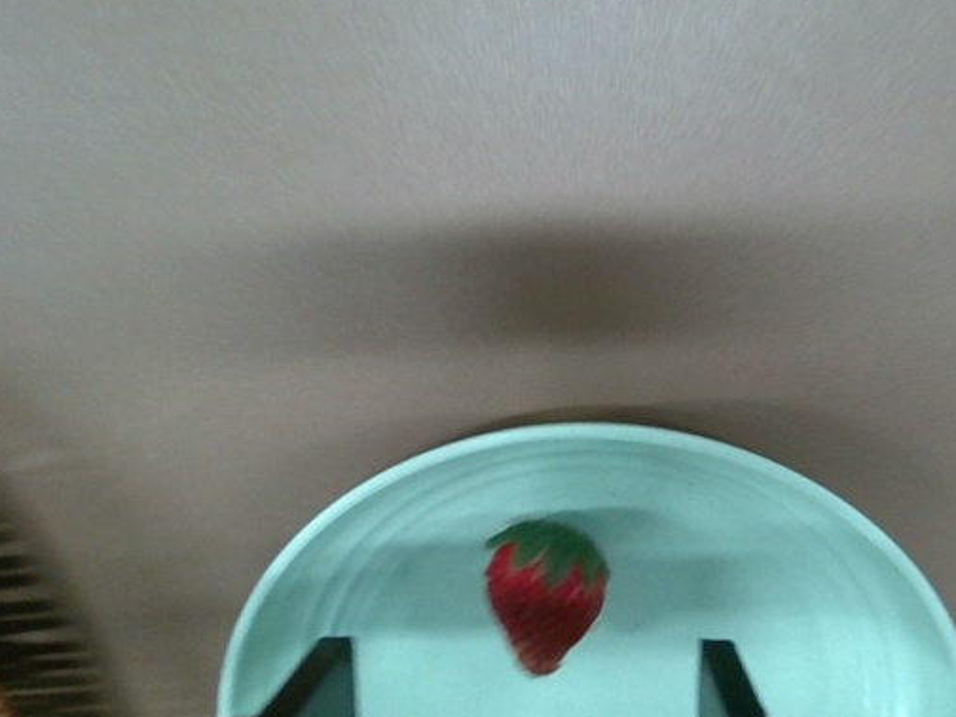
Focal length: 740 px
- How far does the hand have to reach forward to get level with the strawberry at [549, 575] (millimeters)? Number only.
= 18
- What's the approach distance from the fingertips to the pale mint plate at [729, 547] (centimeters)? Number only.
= 3
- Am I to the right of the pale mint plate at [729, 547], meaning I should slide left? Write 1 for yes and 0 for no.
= 0
